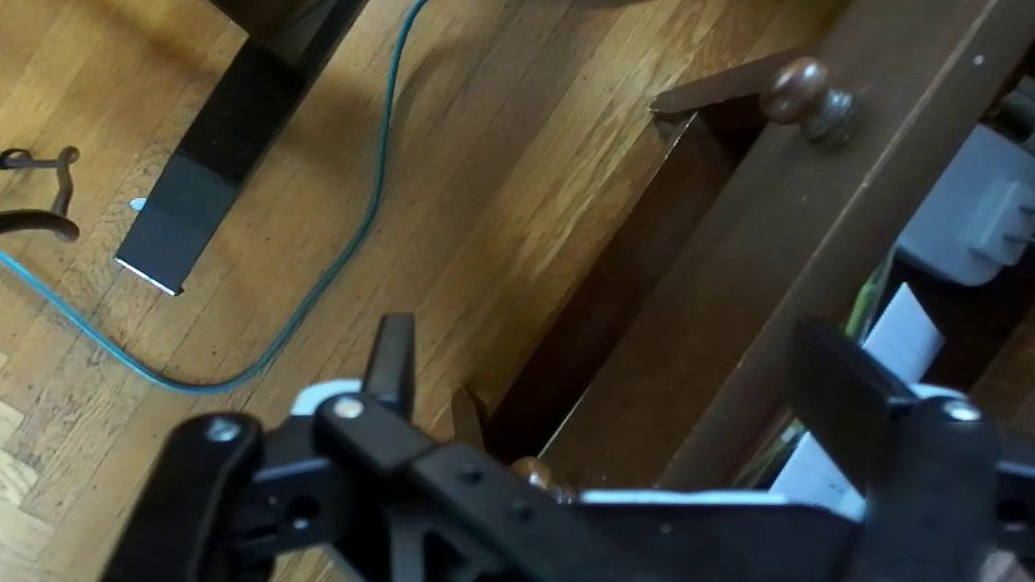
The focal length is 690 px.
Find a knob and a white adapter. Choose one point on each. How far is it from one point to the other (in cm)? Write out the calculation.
Knob: pixel (800, 100), depth: about 25.6 cm
White adapter: pixel (969, 231), depth: about 28.1 cm
Offset in the image plane: about 9.3 cm
Depth offset = 28.1 - 25.6 = 2.5 cm
Total distance = sqrt(offset in the image plane^2 + depth offset^2) = sqrt(9.3^2 + 2.5^2) = 9.6 cm
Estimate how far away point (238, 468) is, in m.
0.099
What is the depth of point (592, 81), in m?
0.840
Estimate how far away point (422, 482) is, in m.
0.089
